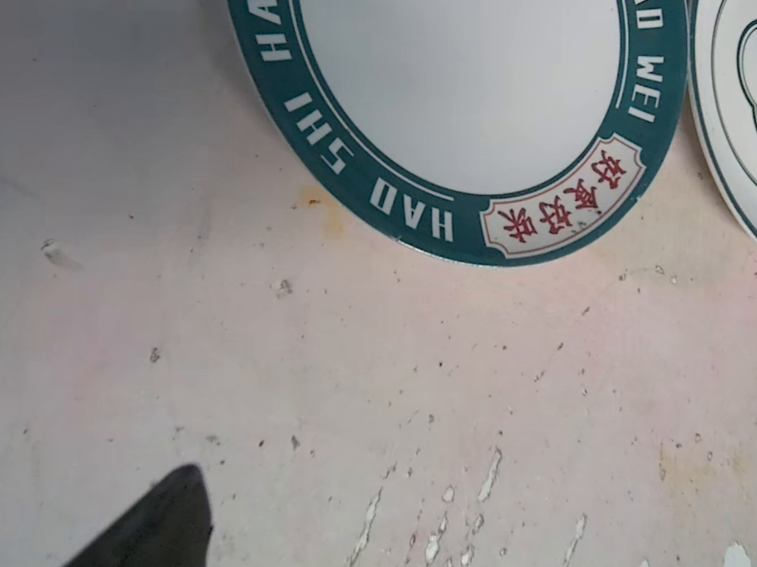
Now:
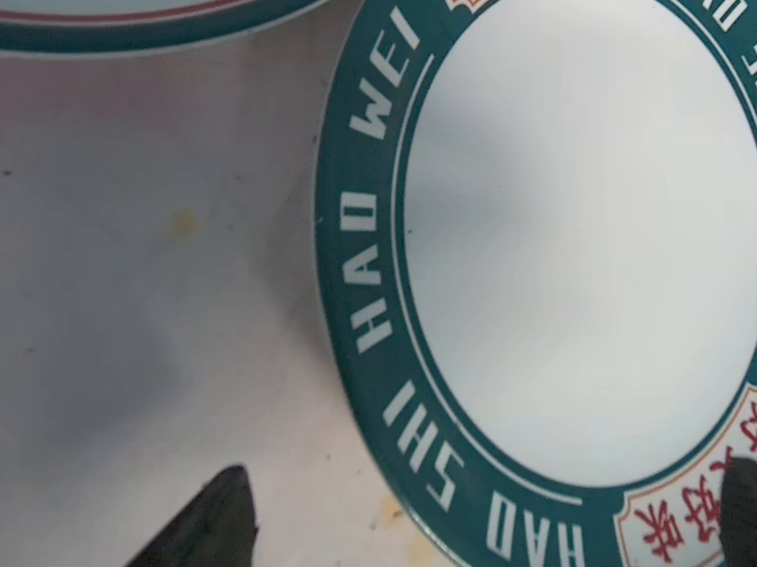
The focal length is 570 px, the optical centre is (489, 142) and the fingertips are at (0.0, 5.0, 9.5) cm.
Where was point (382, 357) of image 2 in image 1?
[283, 70]
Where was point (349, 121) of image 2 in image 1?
out of view
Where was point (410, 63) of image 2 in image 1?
out of view
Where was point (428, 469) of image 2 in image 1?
[323, 147]
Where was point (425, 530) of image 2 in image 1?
[322, 188]
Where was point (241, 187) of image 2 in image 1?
out of view
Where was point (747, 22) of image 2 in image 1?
out of view
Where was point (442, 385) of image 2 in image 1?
[334, 102]
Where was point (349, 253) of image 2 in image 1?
out of view
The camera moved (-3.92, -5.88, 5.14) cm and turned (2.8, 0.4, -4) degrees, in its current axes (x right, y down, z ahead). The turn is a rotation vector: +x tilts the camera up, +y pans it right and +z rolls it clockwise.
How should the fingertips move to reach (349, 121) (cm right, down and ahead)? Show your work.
Same point in image 1: out of view, so can't triangulate
Depth ≈ 12.2 cm
Right of the camera = (x - centre x) · depth / focal length = (349 - 489) · 12.2 / 570 = -3.0 cm
Down from the camera = (y - centre y) · depth / focal length = (121 - 142) · 12.2 / 570 = -0.4 cm
From the fingertips = (right, down, depth) - fingertips = (-3.0, -0.4, 12.2) - (0.0, 5.0, 9.5) = (-3.0, -5.4, 2.7) cm
Between the fingers? no
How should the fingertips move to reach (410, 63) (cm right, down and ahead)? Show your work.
Same point in image 1: out of view, so can't triangulate
Depth ≈ 13.6 cm
Right of the camera = (x - centre x) · depth / focal length = (410 - 489) · 13.6 / 570 = -1.9 cm
Down from the camera = (y - centre y) · depth / focal length = (63 - 142) · 13.6 / 570 = -1.9 cm
From the fingertips = (right, down, depth) - fingertips = (-1.9, -1.9, 13.6) - (0.0, 5.0, 9.5) = (-1.9, -6.9, 4.1) cm
Between the fingers? no
